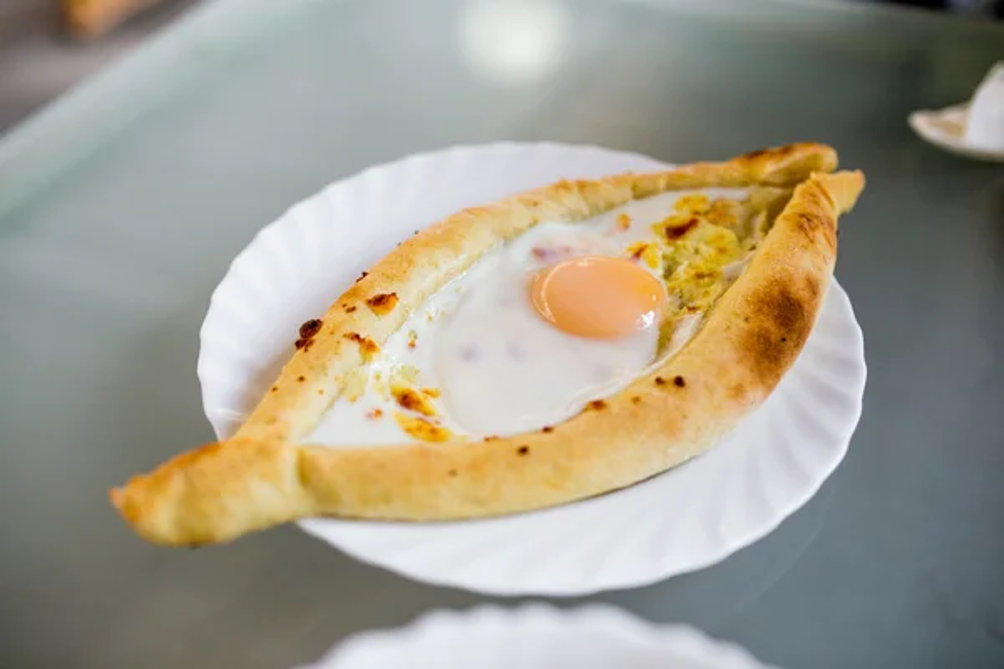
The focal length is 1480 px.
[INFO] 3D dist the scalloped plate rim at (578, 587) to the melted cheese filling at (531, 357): 3.7 inches
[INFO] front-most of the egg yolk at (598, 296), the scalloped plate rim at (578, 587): the scalloped plate rim
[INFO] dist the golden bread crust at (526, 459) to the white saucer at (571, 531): 1.0 inches
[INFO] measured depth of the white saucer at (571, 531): 16.1 inches
